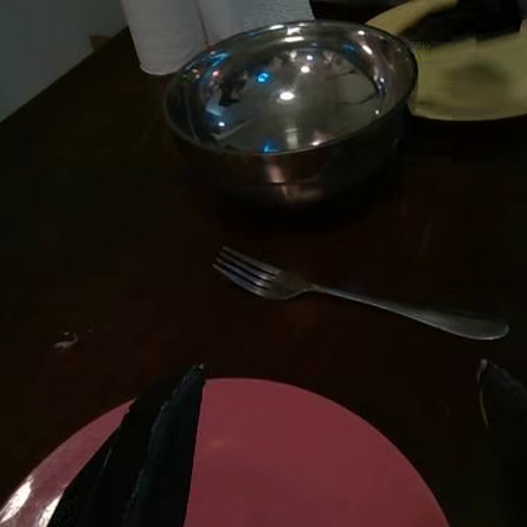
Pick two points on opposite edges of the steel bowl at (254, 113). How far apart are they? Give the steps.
Actual size ~ 15.6 cm
Endpoints: (165, 113), (404, 113)
Size in pixels = 404 - 165 = 239 px
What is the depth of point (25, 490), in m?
0.247
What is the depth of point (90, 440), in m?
0.260
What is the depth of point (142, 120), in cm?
47.7
